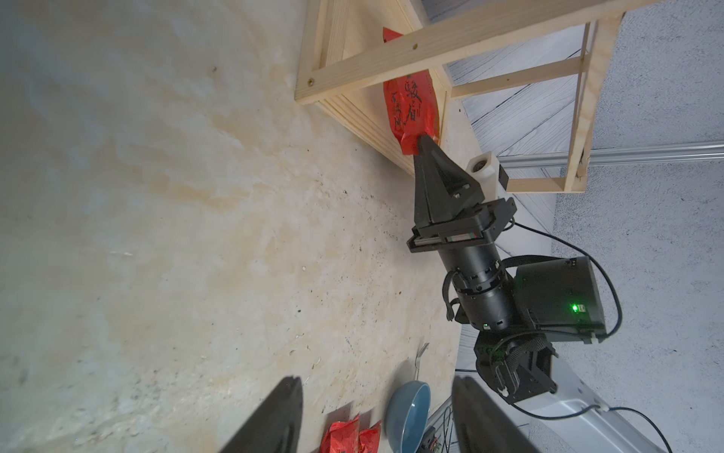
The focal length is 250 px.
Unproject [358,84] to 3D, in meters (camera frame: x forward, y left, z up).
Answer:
(0.188, 0.009, 0.108)

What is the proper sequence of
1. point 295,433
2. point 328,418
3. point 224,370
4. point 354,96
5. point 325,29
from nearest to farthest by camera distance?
point 295,433 < point 224,370 < point 325,29 < point 354,96 < point 328,418

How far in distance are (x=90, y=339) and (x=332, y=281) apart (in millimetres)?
185

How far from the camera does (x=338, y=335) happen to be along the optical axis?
0.303m

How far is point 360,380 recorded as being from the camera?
13.88 inches

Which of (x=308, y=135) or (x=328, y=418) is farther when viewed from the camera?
(x=328, y=418)

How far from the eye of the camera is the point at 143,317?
0.152 metres

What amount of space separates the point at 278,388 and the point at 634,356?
0.884 metres

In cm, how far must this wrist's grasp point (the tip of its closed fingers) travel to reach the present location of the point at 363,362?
28.2

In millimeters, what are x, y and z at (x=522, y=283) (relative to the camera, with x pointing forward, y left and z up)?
(241, -144, -38)

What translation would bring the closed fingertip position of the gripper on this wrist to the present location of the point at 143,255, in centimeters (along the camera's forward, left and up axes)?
(5.4, 13.4, 4.2)

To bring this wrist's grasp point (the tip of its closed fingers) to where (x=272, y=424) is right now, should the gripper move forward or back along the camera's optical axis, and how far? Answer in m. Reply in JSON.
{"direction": "back", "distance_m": 0.023}

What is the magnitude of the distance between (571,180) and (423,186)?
214 millimetres

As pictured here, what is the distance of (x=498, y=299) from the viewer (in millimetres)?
252

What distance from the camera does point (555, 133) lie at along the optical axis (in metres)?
0.667

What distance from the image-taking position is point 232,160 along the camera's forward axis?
7.29 inches

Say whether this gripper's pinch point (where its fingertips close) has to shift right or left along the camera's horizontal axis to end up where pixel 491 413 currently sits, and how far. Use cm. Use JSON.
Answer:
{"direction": "right", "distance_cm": 3.2}

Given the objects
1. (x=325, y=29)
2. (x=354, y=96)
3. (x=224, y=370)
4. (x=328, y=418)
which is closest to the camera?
(x=224, y=370)

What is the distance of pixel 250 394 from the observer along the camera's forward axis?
0.216 meters

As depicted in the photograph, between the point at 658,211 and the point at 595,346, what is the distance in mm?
353

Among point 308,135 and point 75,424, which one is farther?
point 308,135

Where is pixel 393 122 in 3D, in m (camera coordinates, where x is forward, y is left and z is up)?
(0.230, -0.021, 0.100)

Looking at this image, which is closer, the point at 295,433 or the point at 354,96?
the point at 295,433

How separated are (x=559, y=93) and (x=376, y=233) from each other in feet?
1.756

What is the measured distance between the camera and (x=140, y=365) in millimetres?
154

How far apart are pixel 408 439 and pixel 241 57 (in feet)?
1.804

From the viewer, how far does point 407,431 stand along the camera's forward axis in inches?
17.84
